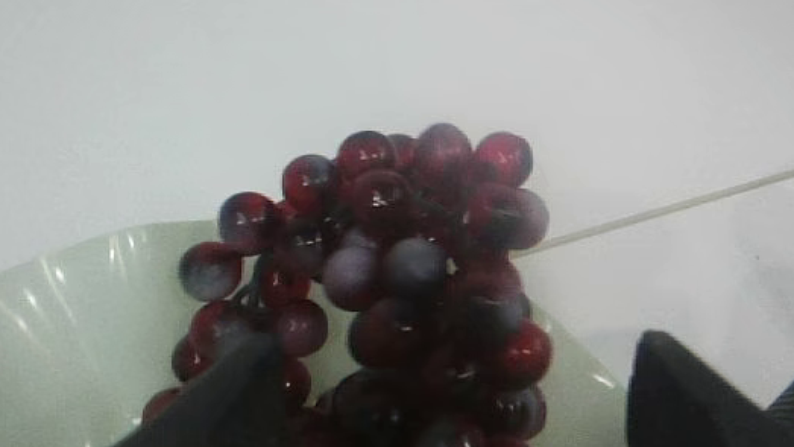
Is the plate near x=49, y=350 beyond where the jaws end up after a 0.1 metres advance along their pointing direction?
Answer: No.
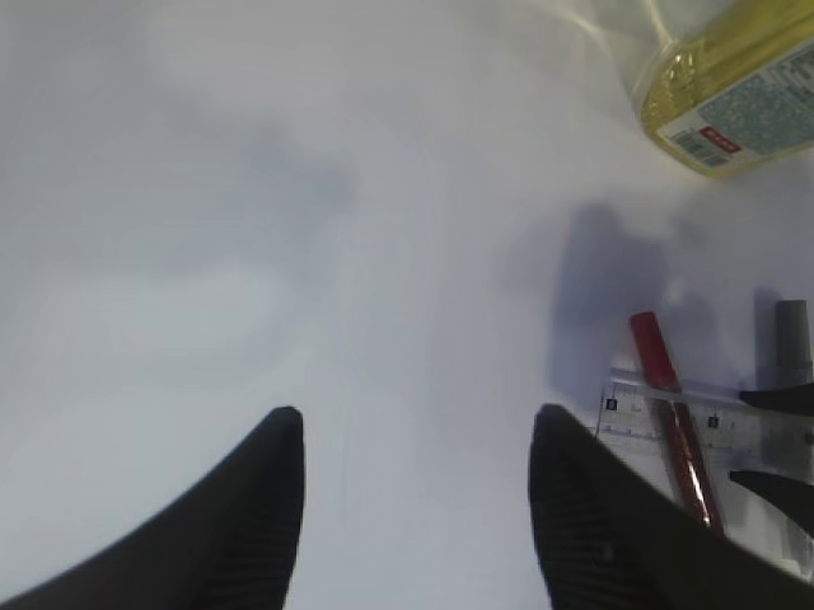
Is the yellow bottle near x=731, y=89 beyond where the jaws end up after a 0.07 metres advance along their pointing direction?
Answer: Yes.
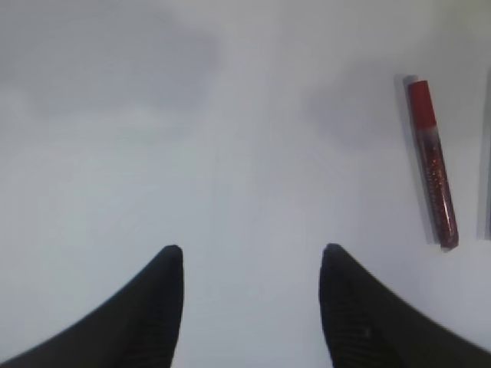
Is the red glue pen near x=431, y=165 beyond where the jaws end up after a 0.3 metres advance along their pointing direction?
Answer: No.
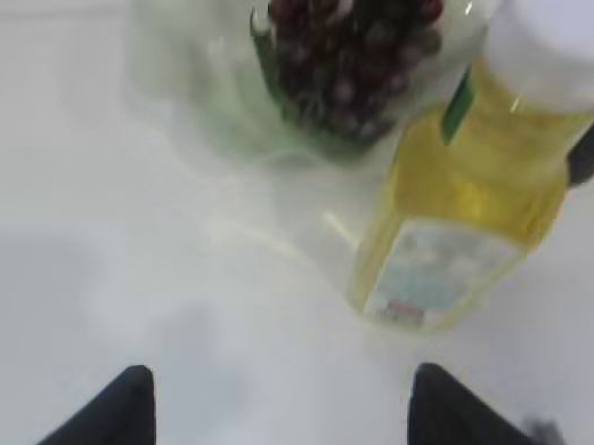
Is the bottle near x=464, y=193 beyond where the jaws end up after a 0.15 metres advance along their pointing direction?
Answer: No.
